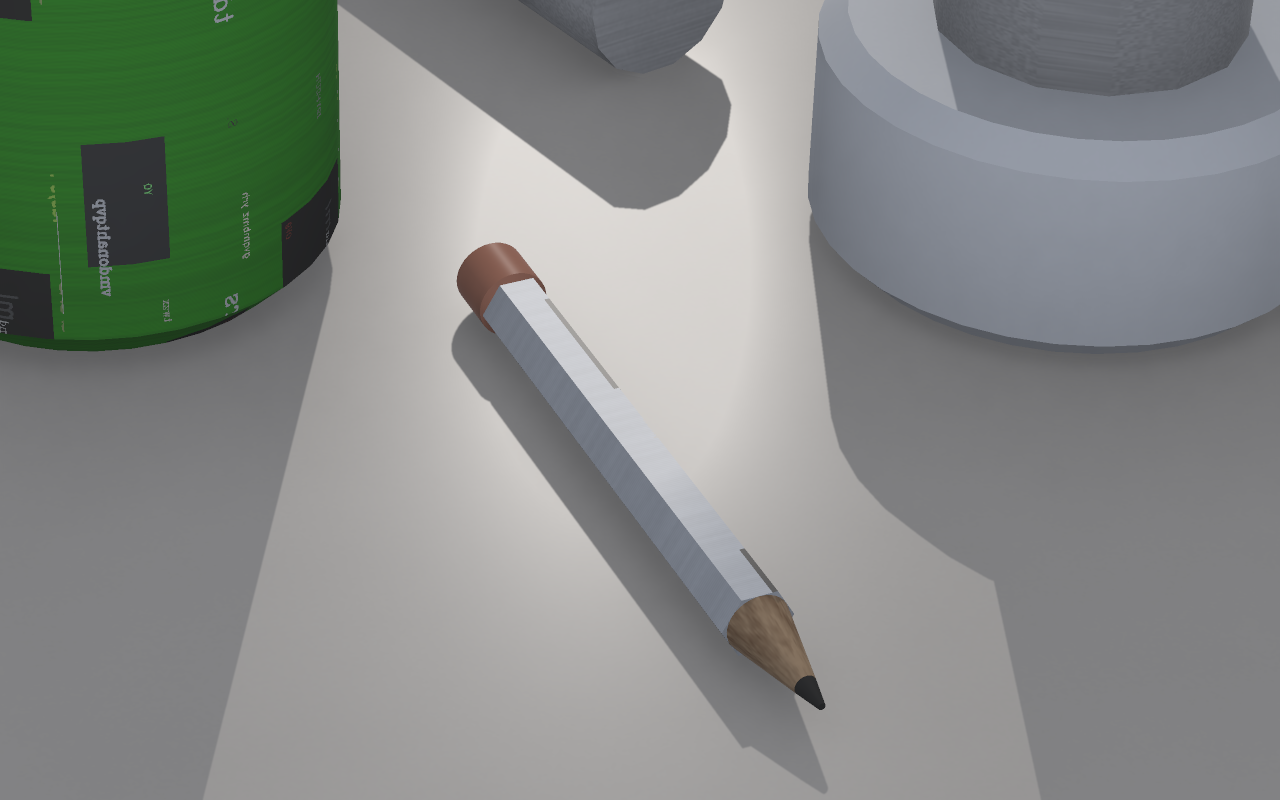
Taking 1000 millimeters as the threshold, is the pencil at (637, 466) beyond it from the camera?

no

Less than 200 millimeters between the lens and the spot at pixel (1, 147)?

no

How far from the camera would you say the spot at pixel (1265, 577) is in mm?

494 millimeters

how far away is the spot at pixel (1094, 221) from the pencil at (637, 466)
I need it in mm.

74 millimeters

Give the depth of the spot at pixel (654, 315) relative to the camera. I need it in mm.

539 millimeters

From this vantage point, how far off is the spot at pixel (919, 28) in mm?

538 millimeters

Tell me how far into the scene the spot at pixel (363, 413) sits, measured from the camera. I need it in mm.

517 millimeters

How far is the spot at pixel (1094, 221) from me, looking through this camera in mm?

518 millimeters

